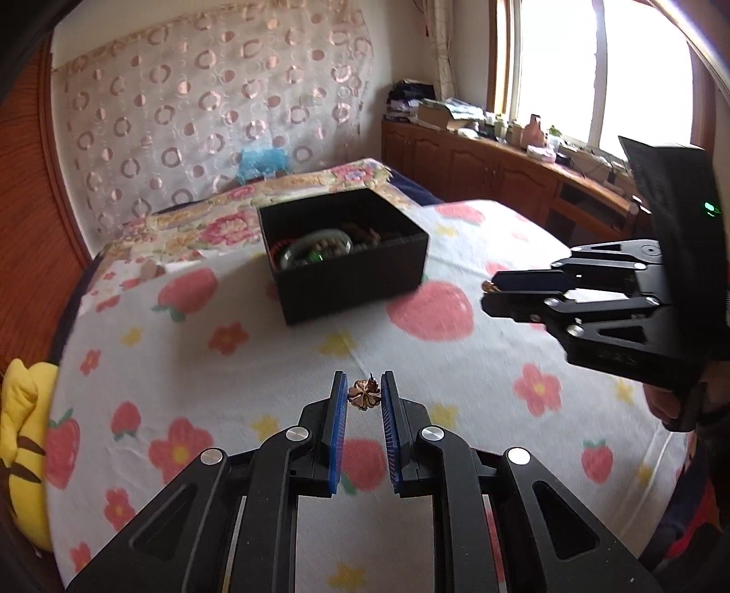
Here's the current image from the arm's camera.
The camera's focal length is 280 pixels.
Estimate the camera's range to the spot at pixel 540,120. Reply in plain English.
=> Somewhere near 1038 millimeters.
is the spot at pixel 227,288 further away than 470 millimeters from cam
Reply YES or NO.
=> NO
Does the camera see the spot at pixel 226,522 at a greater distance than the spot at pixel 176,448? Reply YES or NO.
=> NO
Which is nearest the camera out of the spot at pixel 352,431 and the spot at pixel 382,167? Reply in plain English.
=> That would be the spot at pixel 352,431.
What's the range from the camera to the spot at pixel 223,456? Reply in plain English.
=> Maybe 65 millimeters.
